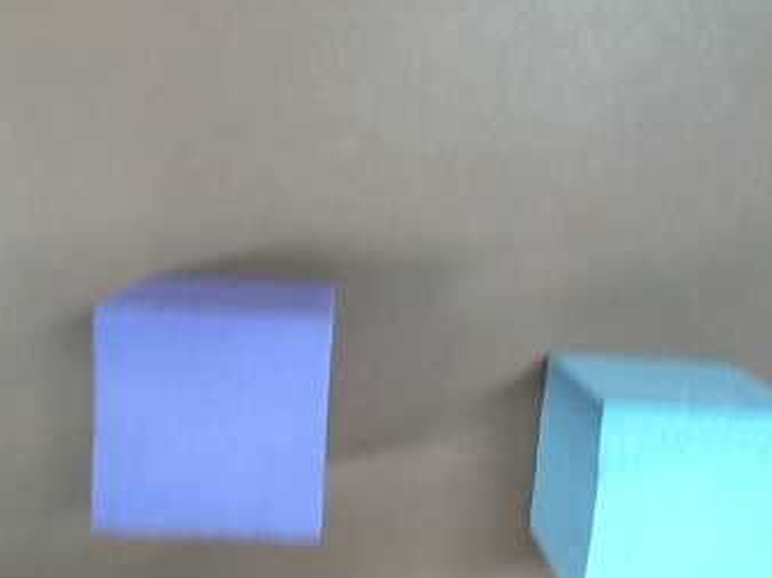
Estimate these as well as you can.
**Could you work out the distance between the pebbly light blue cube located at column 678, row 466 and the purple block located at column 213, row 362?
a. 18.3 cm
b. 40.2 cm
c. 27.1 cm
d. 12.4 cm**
d

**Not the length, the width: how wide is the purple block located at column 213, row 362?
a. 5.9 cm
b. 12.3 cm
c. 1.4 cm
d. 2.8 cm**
a

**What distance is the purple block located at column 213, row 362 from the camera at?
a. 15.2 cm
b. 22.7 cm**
b

